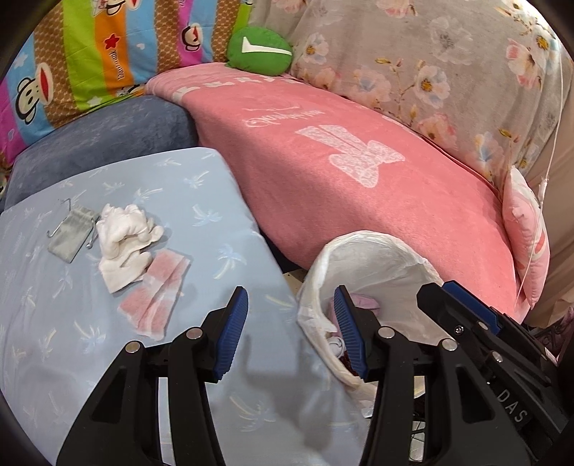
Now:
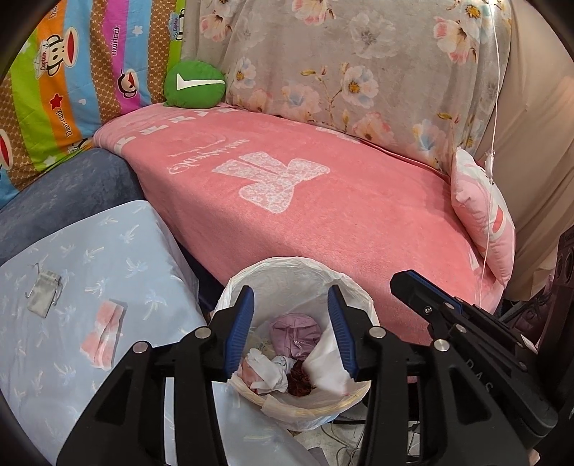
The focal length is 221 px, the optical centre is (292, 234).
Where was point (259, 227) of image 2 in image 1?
[352, 197]
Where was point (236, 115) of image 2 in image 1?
[304, 88]
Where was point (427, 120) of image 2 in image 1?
[489, 133]
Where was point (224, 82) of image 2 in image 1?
[291, 54]
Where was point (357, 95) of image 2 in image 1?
[429, 94]
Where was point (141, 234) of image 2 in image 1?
[211, 182]
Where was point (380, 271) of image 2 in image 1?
[455, 264]
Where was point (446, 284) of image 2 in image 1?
[499, 289]
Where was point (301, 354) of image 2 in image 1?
hidden
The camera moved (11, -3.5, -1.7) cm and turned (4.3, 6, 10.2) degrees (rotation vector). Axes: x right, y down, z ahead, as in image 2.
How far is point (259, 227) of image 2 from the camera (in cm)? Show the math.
Same point in image 1: (352, 197)
Lens distortion: small
Without the rotation = (352, 197) rotated by (-4.3, -6, -10.2) degrees = (322, 207)
Shift in x = 322 - 259 = 63 px
Pixels from centre = 322 - 292 = 30 px
Depth = (focal length * move right - pixels from centre * move ahead) / shift = (221 * 11 - 30 * (-1.7)) / 63 = (2431 - (-51)) / 63 = 2482 / 63 = 39.4 cm
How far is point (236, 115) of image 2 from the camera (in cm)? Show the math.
Same point in image 1: (304, 88)
Lens distortion: too large to triangulate
Depth ~ 87.1 cm
